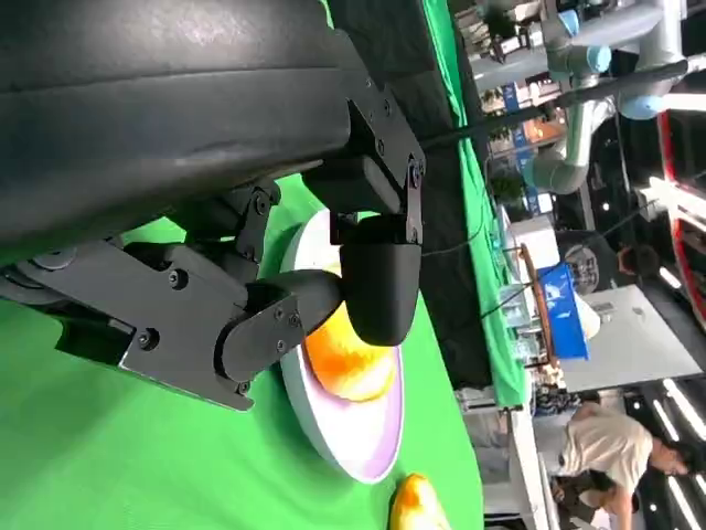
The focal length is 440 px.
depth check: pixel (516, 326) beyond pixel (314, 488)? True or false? True
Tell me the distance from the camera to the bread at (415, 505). The camera is 349 millimeters from the bread at (415, 505).
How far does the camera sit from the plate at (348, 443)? Its depth is about 304 millimeters.
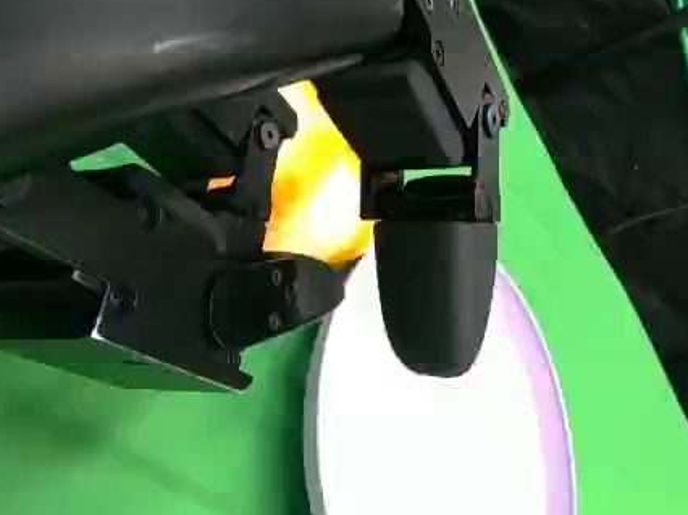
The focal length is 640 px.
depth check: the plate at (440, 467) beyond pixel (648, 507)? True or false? False
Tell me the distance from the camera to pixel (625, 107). The camera is 783 millimeters from pixel (625, 107).
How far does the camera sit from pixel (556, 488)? Its depth is about 337 millimeters.
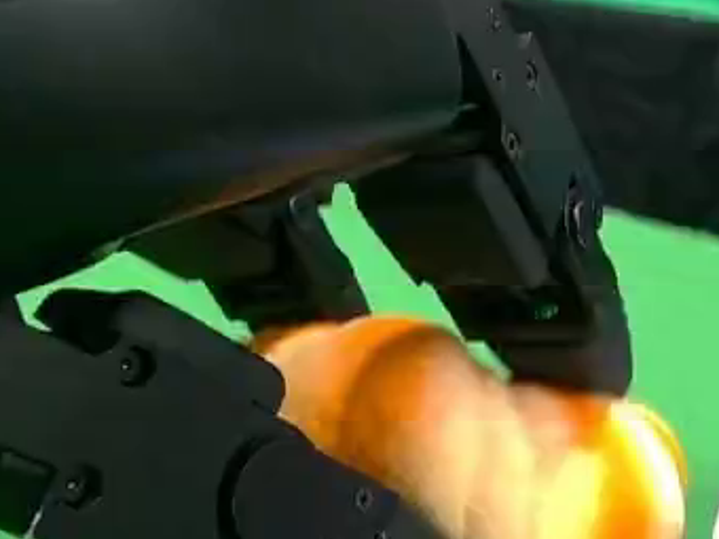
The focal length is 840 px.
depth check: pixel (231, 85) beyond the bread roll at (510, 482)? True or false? False
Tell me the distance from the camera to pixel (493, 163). The camera is 114 millimeters from pixel (493, 163).
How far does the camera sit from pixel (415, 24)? Its depth is about 86 millimeters.
